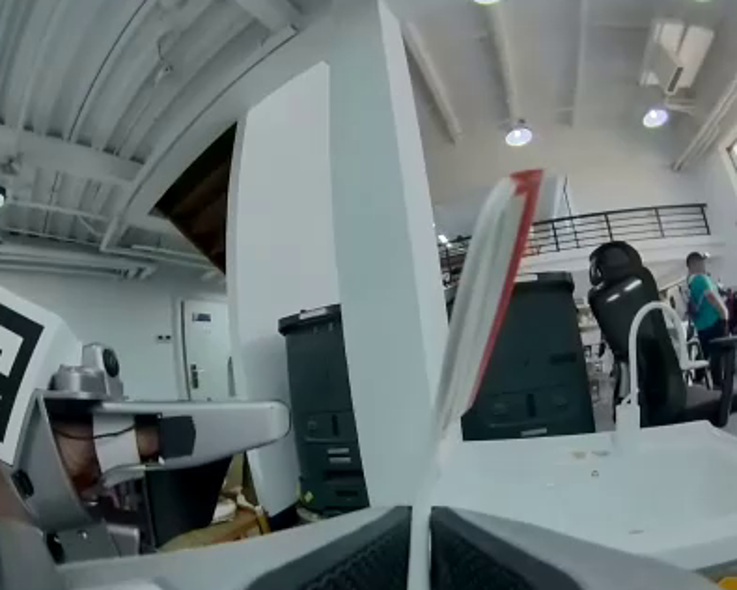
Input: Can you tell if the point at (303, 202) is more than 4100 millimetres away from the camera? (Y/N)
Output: N
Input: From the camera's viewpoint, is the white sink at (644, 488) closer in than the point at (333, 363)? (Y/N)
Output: Y
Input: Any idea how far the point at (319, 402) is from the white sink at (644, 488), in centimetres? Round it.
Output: 110 centimetres
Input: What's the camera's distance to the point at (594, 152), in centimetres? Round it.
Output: 485 centimetres
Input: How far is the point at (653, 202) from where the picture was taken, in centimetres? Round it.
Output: 420 centimetres
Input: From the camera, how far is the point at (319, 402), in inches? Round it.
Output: 44 inches
